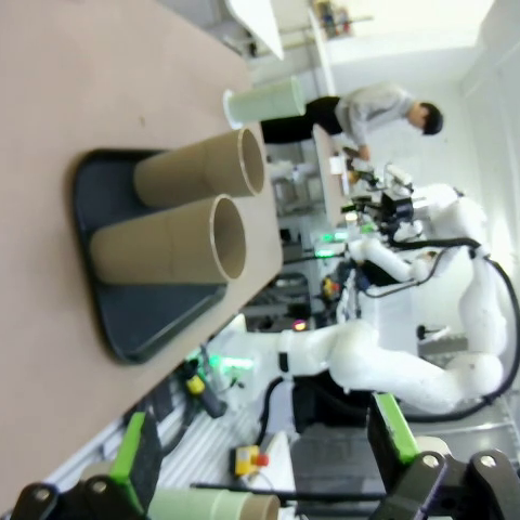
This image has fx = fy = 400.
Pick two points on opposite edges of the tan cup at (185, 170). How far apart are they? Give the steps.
Actual size ≈ 16.9 cm
Endpoints: (134, 178), (262, 160)
Size in pixels = √((262 - 134)² + (178 - 160)²) = 129 px
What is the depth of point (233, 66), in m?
0.896
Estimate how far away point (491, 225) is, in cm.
424.3
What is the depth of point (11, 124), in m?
0.325
